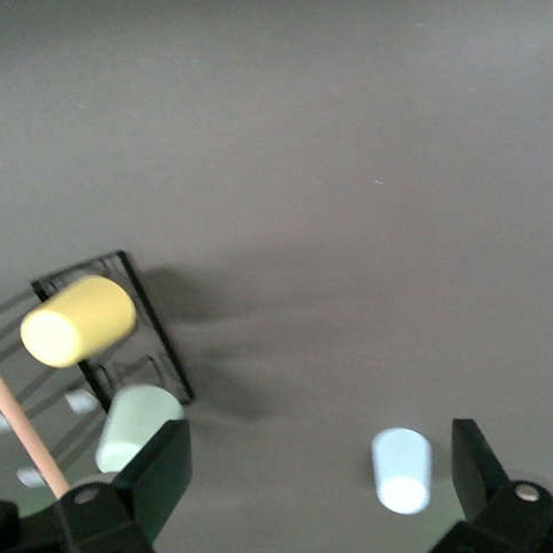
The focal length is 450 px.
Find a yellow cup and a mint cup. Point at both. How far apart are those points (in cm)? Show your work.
Yellow cup: at (76, 320), depth ≈ 43.8 cm
Mint cup: at (137, 426), depth ≈ 47.6 cm
Offset in the image plane ≈ 12.5 cm
Depth offset = 47.6 - 43.8 = 3.8 cm
Distance = sqrt(offset in the image plane^2 + depth offset^2) = sqrt(12.5^2 + 3.8^2) = 13.1 cm
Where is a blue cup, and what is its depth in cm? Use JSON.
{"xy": [403, 468], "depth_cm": 55.5}
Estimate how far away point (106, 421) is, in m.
0.64
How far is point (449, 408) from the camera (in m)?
0.60
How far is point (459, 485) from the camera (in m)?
0.14
